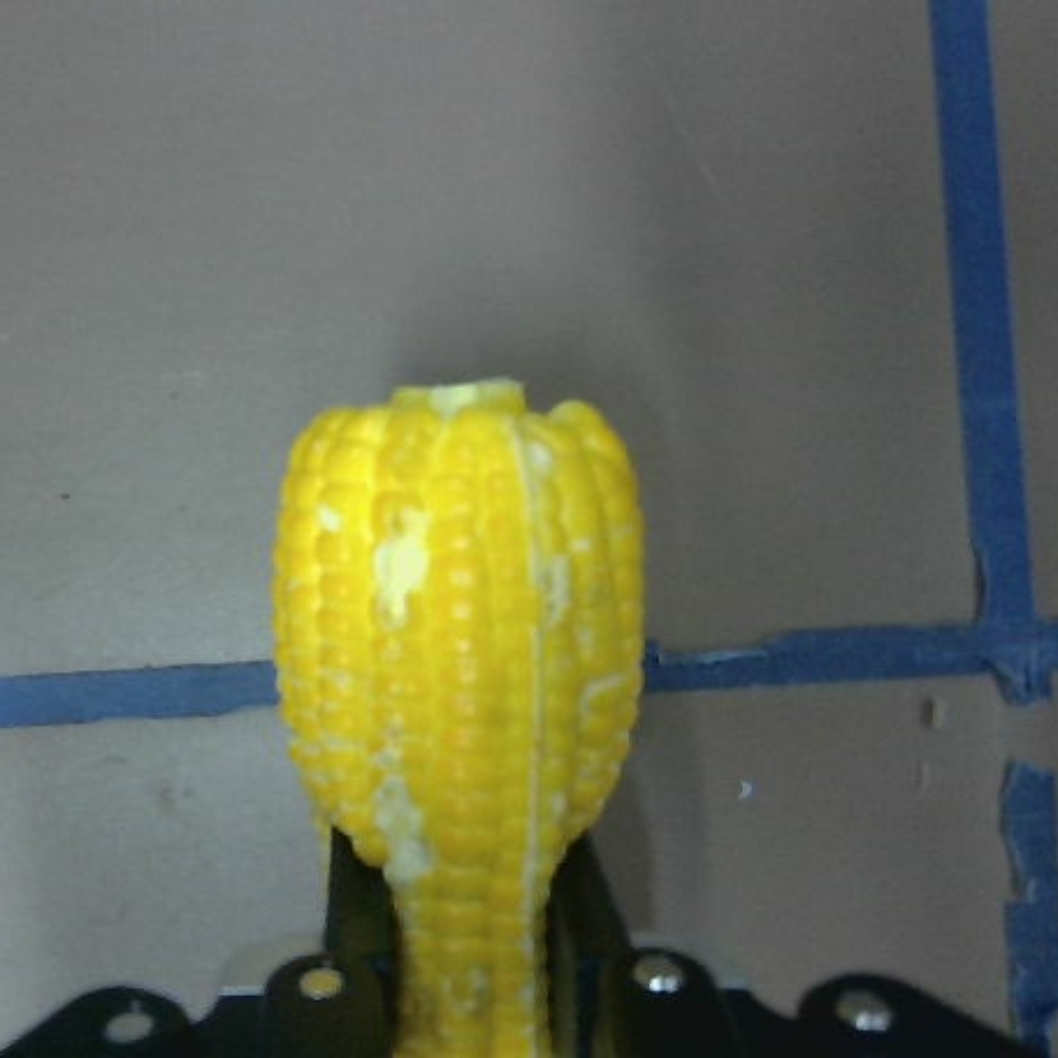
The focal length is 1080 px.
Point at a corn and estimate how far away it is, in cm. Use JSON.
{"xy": [462, 629], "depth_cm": 13.8}
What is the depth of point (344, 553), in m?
0.14
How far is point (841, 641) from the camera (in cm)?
19.8
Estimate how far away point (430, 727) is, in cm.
13.9
